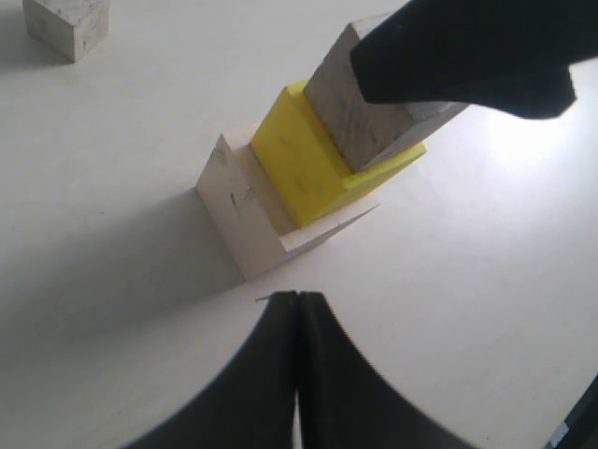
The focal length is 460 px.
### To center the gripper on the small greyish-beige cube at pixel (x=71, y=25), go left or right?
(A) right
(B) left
(B)

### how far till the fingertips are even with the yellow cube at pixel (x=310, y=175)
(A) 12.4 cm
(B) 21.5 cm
(A)

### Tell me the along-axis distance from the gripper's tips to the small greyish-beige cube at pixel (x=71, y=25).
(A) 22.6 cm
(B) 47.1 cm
(A)

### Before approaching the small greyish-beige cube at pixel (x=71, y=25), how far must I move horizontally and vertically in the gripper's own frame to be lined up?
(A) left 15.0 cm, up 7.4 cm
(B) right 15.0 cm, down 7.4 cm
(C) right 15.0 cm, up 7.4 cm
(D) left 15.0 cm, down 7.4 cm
(A)

